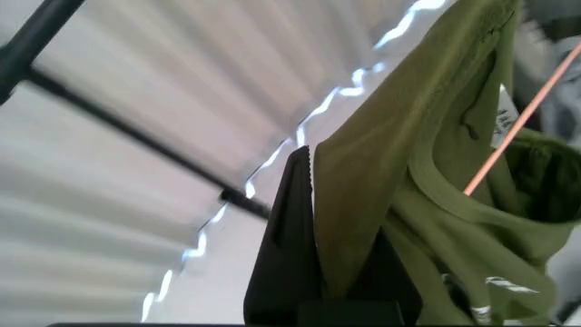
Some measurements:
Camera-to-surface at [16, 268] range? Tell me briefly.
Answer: The depth of the surface at [16, 268] is 113.5 cm.
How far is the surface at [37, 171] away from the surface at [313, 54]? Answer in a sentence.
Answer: distance from the surface at [37, 171] to the surface at [313, 54] is roughly 119.3 cm
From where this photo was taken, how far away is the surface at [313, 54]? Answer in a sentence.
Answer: From where the picture was taken, the surface at [313, 54] is about 136.8 cm away.
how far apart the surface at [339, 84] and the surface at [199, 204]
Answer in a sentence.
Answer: The straight-line distance between the surface at [339, 84] and the surface at [199, 204] is 96.2 cm.
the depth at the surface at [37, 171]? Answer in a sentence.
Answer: The camera sees the surface at [37, 171] at a depth of 103.1 cm.
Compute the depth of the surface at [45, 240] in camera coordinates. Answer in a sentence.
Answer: From the lens, the surface at [45, 240] is about 114.3 cm away.
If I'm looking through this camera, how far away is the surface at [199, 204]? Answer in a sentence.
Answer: The surface at [199, 204] lies at roughly 153.6 cm from the camera.
